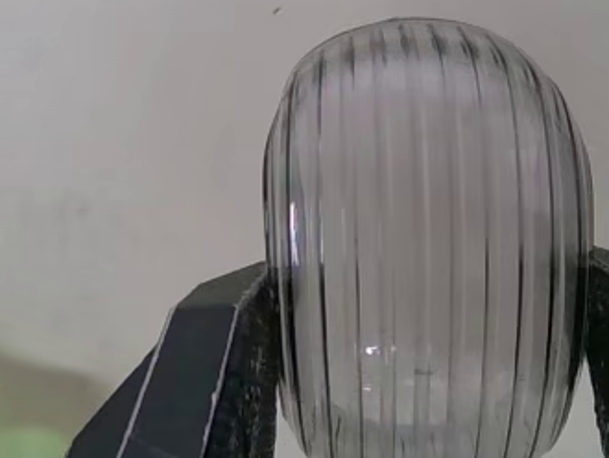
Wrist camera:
The surface at [226, 349] appears at a camera distance of 2.8 inches.
The lid near [430, 257] appears at a camera distance of 3.3 inches.
The range from the camera to the surface at [113, 433] is 2.6 inches.
The estimated depth of the surface at [229, 351] from the camera is 2.8 inches.
Between the surface at [510, 322] and the surface at [460, 233], the distance is 0.5 inches.
